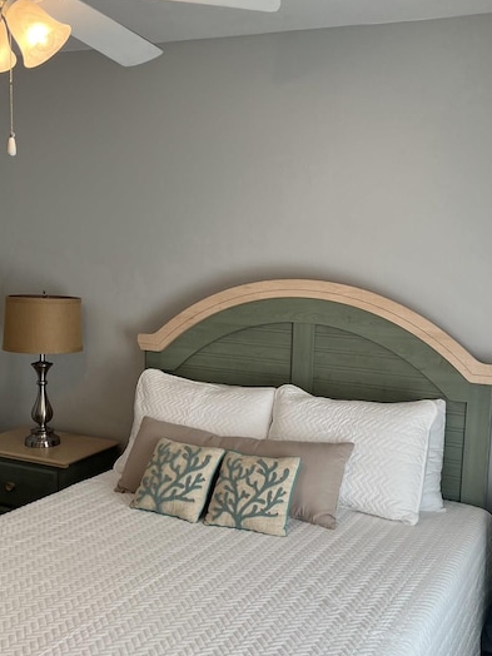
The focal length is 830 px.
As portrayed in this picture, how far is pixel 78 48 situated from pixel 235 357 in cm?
158

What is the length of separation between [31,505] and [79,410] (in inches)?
41.2

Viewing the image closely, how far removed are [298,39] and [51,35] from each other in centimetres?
158

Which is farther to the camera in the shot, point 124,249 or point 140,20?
point 124,249

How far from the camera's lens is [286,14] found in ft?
10.2

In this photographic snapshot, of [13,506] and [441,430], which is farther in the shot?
[13,506]

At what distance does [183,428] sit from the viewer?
319 cm

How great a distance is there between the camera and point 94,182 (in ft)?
12.7

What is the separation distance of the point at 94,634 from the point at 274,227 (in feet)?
6.28

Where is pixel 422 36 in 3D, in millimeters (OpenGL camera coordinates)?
(666, 1097, -3140)

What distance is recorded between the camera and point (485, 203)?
3.08 m

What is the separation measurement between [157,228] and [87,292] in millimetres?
496

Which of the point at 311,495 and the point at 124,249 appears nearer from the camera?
the point at 311,495

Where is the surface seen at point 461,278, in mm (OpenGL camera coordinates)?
(818, 187, -3137)

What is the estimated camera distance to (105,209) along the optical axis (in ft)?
12.7

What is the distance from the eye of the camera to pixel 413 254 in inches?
127

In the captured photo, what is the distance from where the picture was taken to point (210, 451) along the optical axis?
2.97m

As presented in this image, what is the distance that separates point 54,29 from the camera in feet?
6.51

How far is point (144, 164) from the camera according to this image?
3.74 metres

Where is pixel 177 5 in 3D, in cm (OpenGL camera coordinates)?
(-25, 117, -303)

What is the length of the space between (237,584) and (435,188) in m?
1.67
